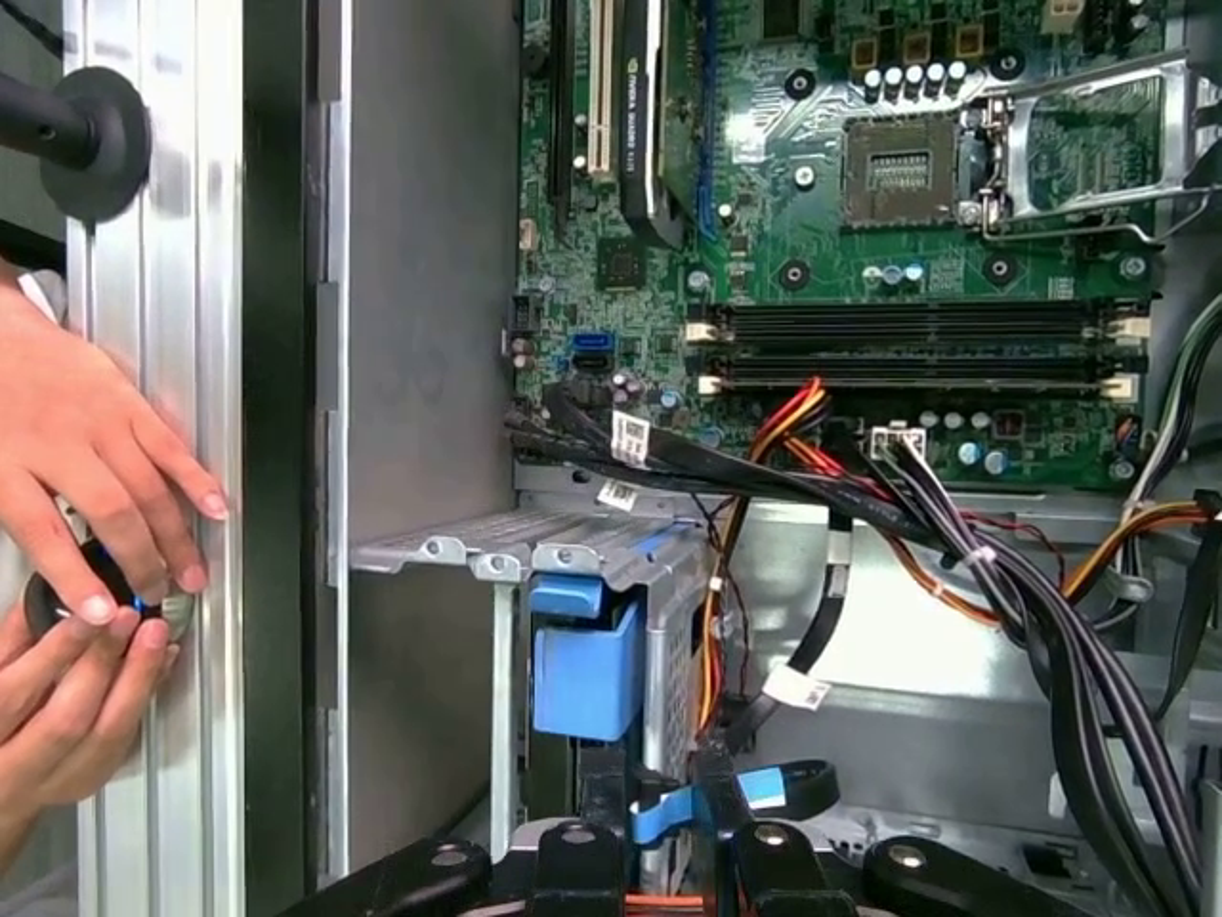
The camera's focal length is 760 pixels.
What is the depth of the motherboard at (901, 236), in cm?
28.9
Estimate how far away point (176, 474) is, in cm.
39.5
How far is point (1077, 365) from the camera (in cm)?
26.3
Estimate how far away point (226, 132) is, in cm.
39.5
